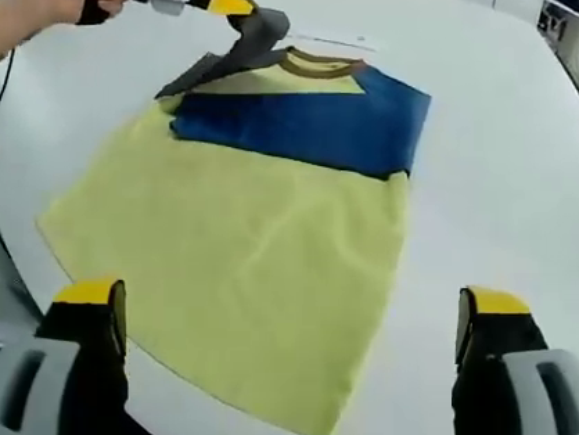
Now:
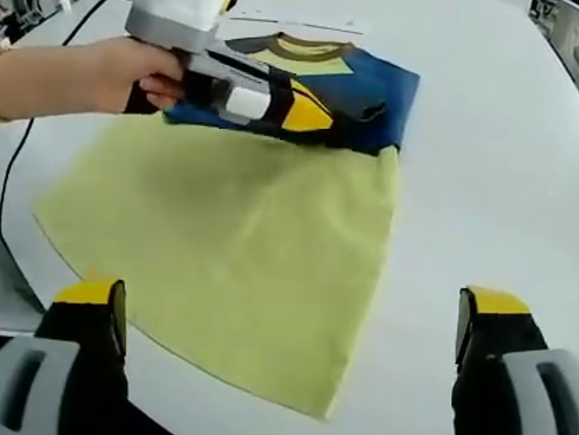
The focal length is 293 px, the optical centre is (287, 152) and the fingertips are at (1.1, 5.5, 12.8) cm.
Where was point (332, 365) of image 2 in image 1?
[335, 391]
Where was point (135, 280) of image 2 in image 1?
[135, 287]
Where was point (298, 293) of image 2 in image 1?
[304, 317]
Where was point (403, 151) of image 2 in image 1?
[413, 176]
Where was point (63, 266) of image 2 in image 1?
[63, 277]
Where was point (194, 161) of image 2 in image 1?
[202, 178]
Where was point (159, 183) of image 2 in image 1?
[166, 199]
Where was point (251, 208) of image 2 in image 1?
[258, 228]
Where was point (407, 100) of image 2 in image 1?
[418, 123]
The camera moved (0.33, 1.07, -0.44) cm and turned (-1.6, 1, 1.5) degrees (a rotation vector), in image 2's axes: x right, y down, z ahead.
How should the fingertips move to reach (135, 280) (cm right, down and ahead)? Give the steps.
In image 1: (135, 287)
Lens distortion: too large to triangulate
Depth ≈ 19.7 cm
Right of the camera ≈ -12.3 cm
Down from the camera ≈ 10.4 cm
Offset = (right, down, depth) - fingertips = (-12.3, 10.4, 19.7) - (1.1, 5.5, 12.8) = (-13.4, 4.9, 6.9) cm
Between the fingers? no
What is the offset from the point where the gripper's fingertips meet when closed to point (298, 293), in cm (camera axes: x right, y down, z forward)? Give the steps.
In image 1: (304, 317)
Lens distortion: too large to triangulate
Depth ≈ 18.8 cm
Right of the camera ≈ 0.8 cm
Down from the camera ≈ 9.9 cm
Offset = (right, down, depth) - fingertips = (0.8, 9.9, 18.8) - (1.1, 5.5, 12.8) = (-0.3, 4.4, 6.0) cm
Between the fingers? no
